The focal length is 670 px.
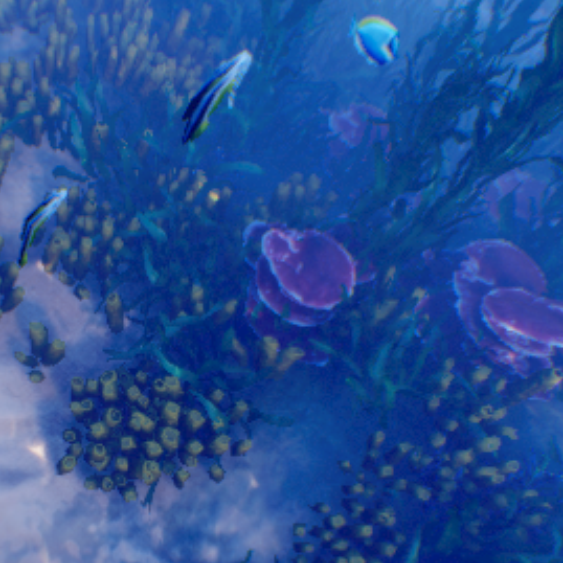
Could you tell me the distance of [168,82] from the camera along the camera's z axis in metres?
8.72

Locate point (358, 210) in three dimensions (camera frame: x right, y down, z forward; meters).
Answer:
(0.73, -0.67, 7.54)

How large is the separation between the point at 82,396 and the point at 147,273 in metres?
1.49

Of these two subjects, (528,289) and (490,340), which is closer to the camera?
(490,340)

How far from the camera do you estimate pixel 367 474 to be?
23.1 ft

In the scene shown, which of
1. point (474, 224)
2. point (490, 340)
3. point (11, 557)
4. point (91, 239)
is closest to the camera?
point (11, 557)

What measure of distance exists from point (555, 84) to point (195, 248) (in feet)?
11.1

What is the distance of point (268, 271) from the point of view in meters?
7.28

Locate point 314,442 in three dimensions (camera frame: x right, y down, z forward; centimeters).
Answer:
(33, 170, 705)

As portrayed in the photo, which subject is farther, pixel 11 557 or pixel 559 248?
pixel 559 248

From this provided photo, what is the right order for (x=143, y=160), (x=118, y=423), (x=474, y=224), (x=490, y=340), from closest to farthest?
(x=118, y=423)
(x=490, y=340)
(x=143, y=160)
(x=474, y=224)

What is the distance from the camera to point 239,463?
22.2 feet

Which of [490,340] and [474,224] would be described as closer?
[490,340]

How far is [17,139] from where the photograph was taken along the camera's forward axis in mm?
7807

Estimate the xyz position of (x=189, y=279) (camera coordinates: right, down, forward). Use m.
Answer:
(-0.97, 0.00, 6.97)

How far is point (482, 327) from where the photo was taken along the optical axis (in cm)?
764

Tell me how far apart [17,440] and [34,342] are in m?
1.00

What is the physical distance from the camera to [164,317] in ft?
21.9

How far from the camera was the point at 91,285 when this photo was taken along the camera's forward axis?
7.27m

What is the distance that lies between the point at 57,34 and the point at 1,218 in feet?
8.15

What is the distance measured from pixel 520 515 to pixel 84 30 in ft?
26.4

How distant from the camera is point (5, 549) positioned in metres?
5.58

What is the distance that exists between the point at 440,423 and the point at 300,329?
170 centimetres
